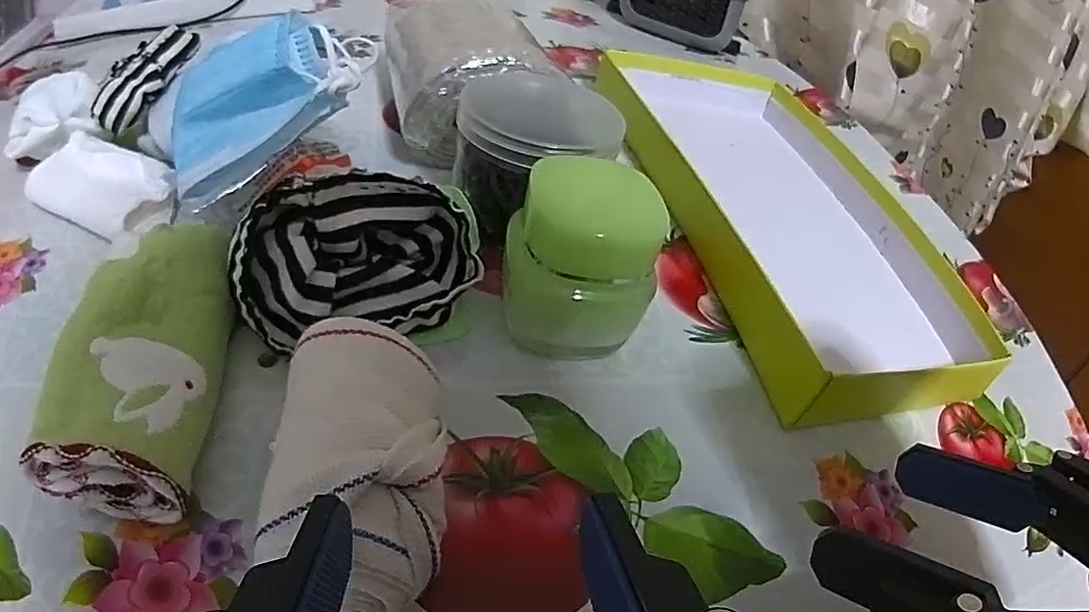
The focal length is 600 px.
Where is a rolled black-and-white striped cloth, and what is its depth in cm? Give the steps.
Position in the image: (355, 260)
Edges: (227, 278), (479, 232)
Apparent size = √((479 - 227)² + (278 - 232)²) = 256 px
Real size ≈ 9.0 cm
Distance from the camera = focal length · real size / apparent size = 600 · 9.0 / 256 = 21.1 cm
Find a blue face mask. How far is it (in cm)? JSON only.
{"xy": [255, 102], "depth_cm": 21.5}
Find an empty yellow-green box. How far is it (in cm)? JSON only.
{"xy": [804, 217], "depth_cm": 31.2}
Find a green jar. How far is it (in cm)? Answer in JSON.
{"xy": [583, 265], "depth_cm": 18.7}
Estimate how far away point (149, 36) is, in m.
0.41
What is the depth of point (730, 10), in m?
0.45
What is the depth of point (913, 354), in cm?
24.7
